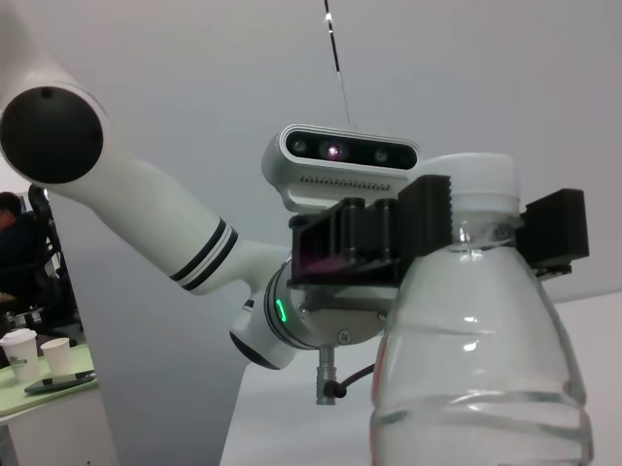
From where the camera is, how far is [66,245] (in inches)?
31.48

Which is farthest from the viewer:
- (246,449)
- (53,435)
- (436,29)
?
(53,435)

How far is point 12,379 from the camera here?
178.2 centimetres

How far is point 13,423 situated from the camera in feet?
5.069

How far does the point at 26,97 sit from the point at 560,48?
661 millimetres

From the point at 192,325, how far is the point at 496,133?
0.489 meters

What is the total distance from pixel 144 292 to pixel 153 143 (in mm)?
205

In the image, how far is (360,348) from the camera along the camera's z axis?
77.9 cm

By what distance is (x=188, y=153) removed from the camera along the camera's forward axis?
0.792m

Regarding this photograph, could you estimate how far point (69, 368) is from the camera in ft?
5.673

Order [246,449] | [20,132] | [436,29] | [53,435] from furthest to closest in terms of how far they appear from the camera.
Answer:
[53,435], [436,29], [246,449], [20,132]

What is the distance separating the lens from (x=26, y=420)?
60.66 inches

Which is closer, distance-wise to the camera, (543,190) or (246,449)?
(246,449)

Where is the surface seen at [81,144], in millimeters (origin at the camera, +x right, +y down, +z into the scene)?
(-143, -55, 359)

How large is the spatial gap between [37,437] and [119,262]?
1.005 meters

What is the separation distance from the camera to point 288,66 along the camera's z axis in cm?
77.4

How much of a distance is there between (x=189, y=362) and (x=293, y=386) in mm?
204

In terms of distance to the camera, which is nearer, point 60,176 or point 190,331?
point 60,176

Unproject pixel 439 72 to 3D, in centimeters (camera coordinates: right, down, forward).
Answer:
(16.0, -21.3, 77.4)

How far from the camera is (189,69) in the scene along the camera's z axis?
2.538 ft

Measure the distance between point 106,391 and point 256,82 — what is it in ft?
1.572

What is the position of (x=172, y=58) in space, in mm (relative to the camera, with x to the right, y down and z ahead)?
(-189, -229, 771)

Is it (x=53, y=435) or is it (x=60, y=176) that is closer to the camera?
(x=60, y=176)
